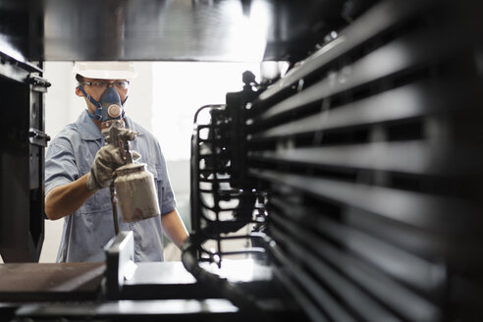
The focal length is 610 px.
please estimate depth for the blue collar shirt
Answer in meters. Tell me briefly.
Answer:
That's 2.28 metres.
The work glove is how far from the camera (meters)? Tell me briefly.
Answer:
Looks like 1.89 metres.
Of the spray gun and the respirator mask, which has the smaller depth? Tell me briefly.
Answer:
The closer one is the spray gun.
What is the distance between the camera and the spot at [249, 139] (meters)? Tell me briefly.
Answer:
It's 1.57 metres away.
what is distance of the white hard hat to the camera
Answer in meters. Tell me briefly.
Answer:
Maybe 2.24 metres.
